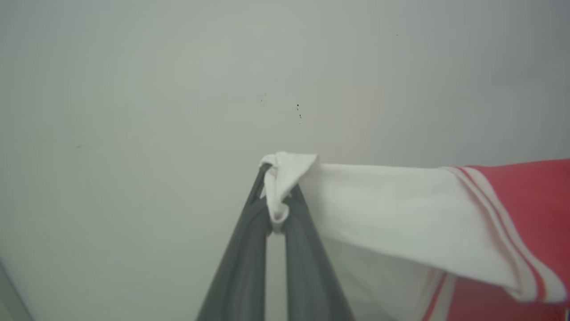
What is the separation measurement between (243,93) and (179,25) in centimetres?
20.0

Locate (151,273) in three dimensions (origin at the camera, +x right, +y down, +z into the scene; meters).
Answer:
(-0.320, 0.289, 0.513)

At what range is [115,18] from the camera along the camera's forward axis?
16.58 inches

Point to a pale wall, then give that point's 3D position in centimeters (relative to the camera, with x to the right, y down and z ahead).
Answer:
[178, 88], at (-24.3, -15.0, 49.7)

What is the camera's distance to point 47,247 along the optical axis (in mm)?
475

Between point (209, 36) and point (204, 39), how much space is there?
0.013m

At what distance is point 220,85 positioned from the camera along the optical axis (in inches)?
20.07

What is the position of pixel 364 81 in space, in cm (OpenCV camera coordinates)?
(20.8, -18.7, 55.9)

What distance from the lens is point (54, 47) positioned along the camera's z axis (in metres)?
0.392

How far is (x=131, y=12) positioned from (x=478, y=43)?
89.0 centimetres

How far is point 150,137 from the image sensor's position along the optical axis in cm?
49.5

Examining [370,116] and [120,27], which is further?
[370,116]

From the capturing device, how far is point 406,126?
0.583m

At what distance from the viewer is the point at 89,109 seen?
0.472 metres

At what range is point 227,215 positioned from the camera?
53.0 cm

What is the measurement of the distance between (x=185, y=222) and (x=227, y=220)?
0.097m

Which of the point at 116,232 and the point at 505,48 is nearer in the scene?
the point at 116,232

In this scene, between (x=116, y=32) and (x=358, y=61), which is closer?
(x=116, y=32)
